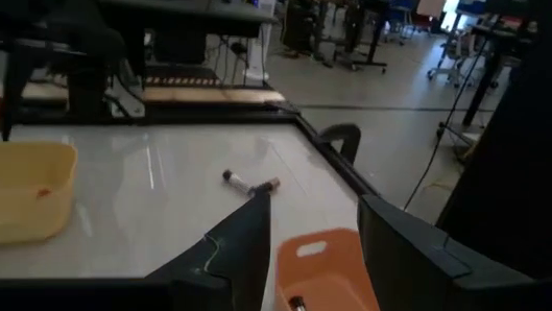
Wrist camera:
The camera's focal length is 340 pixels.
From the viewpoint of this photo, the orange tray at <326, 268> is 34.4 cm away.
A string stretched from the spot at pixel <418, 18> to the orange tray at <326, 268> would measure 608.1 cm.
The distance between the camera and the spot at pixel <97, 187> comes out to 41.6 cm.
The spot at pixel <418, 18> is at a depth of 546.0 cm.
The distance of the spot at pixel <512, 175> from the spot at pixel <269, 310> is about 134.5 cm.
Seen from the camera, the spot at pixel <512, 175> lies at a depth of 128.6 cm.
